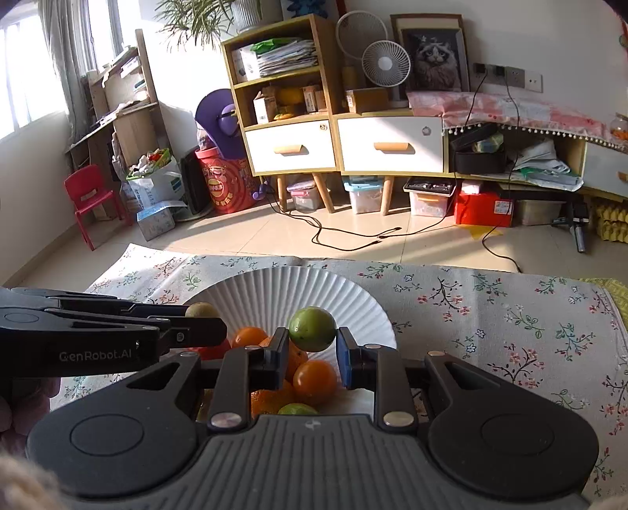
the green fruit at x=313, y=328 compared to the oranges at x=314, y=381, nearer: the green fruit
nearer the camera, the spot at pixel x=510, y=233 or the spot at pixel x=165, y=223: the spot at pixel x=510, y=233
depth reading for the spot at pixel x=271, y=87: 99.5 cm
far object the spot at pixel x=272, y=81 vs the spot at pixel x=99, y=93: the spot at pixel x=99, y=93
